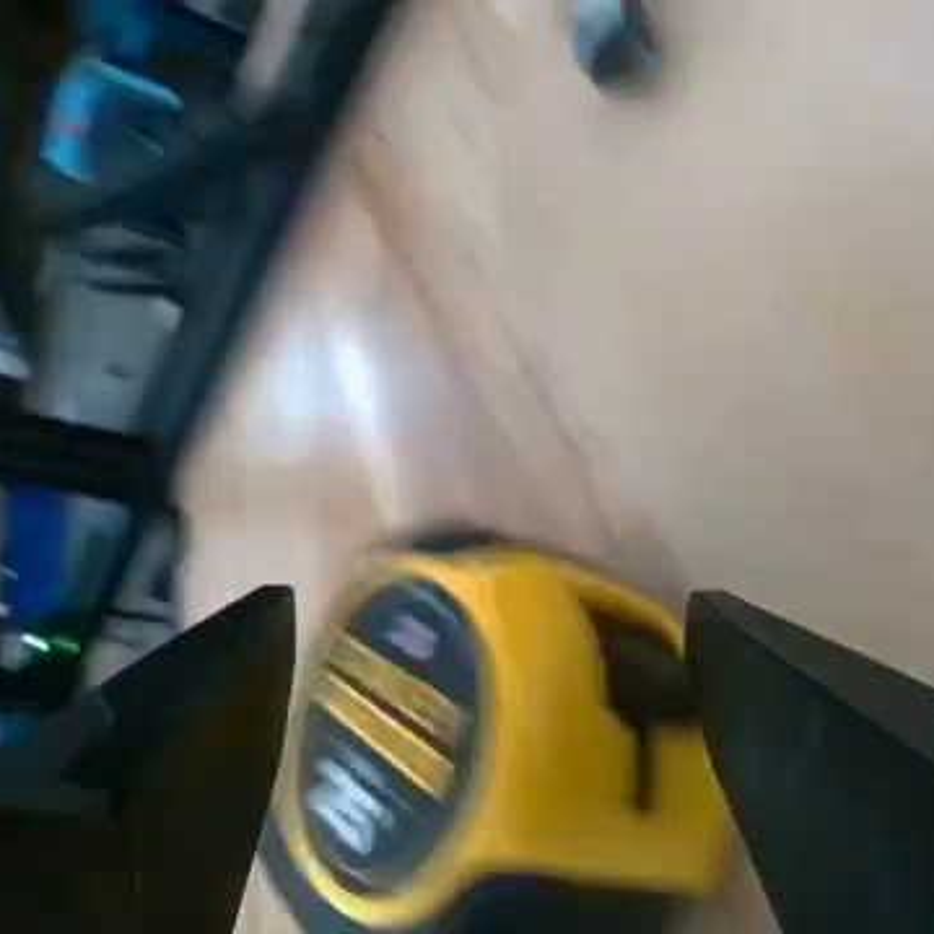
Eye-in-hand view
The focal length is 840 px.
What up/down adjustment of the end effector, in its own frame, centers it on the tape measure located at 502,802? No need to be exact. Down: 3 centimeters
